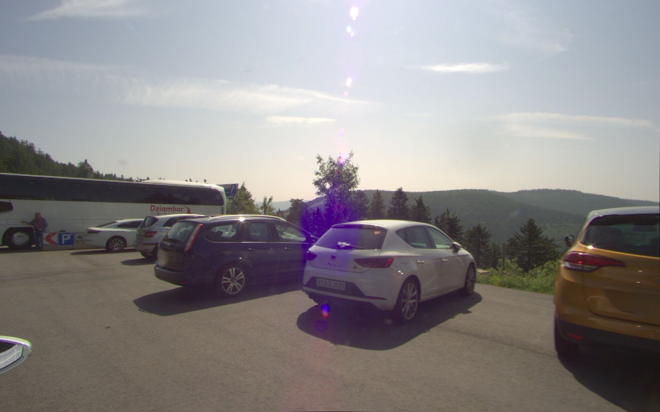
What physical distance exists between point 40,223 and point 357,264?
17.7 meters

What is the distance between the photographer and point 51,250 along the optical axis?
14.9 m

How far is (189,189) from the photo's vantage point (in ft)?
67.8

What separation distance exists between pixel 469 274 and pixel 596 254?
3.52 m

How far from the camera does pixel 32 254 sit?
1330cm

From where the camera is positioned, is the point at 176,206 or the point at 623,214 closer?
the point at 623,214

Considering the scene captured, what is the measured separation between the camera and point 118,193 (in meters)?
20.2

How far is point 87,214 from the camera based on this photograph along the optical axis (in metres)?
17.2

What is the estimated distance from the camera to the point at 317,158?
50.6 feet

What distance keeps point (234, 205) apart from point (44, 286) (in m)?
19.7

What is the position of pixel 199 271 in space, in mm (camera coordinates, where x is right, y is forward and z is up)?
(-2286, 5906, -990)

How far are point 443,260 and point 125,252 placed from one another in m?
13.6

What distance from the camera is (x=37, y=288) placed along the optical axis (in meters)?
6.96

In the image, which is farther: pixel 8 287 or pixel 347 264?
pixel 8 287

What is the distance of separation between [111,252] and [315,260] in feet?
42.4

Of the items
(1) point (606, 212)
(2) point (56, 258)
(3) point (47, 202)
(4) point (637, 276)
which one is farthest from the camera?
(3) point (47, 202)

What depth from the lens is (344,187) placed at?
14.8 metres

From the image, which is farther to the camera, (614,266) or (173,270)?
(173,270)

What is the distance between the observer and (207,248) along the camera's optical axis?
19.8ft

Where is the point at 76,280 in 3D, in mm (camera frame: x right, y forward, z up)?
(-5975, 7929, -1535)

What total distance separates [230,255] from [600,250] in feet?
17.8

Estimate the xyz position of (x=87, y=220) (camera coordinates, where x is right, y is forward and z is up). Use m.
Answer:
(-12.35, 17.17, -0.39)

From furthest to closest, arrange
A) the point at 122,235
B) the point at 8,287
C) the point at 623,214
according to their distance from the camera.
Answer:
1. the point at 122,235
2. the point at 8,287
3. the point at 623,214
